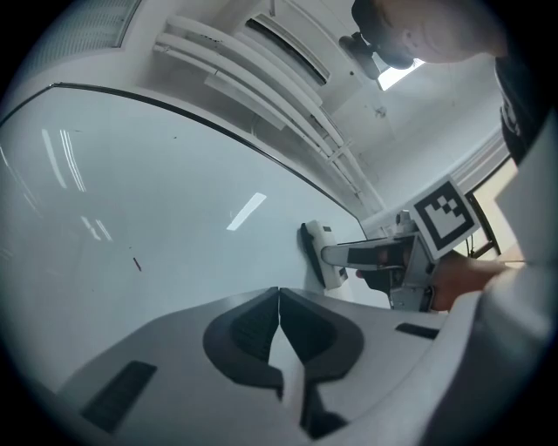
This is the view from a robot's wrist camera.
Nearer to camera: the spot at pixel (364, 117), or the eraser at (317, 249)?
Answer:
The eraser at (317, 249).
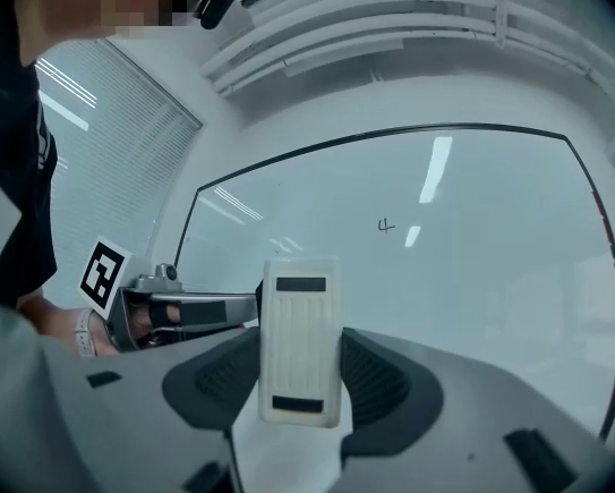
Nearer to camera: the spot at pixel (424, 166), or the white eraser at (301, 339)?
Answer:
The white eraser at (301, 339).
